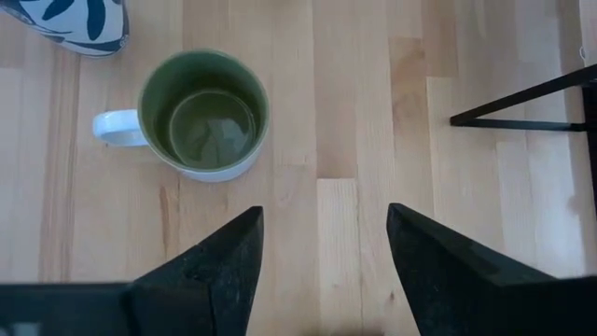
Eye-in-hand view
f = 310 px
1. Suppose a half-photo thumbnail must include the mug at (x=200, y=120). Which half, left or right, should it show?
left
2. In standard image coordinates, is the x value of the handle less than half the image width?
yes
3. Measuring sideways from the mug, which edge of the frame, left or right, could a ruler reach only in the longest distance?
right
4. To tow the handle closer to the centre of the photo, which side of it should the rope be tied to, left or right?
right
